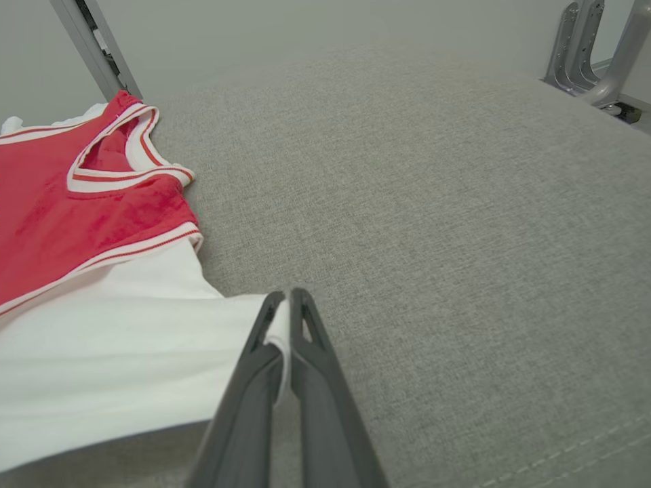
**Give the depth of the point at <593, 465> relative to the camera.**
101 millimeters.

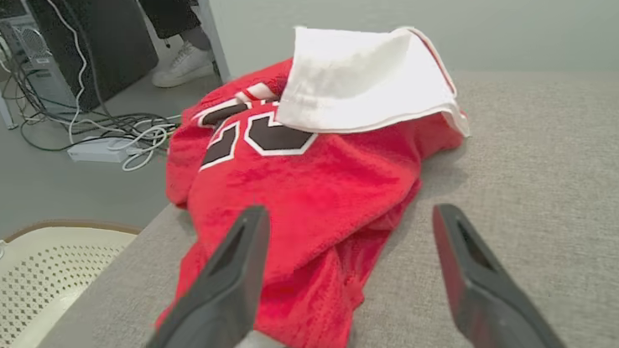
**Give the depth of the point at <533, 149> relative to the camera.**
278 millimeters.

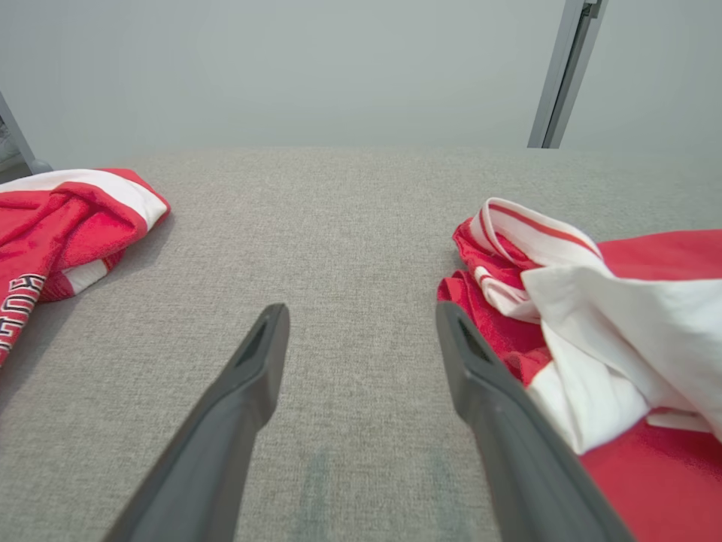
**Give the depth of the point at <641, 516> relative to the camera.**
127 millimeters.

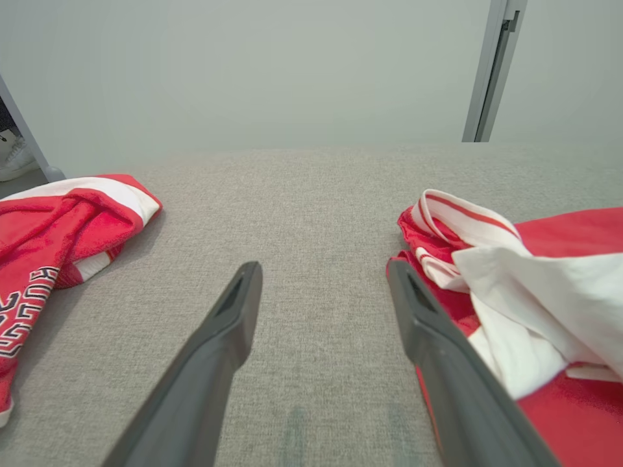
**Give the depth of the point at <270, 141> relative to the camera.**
675 millimeters.

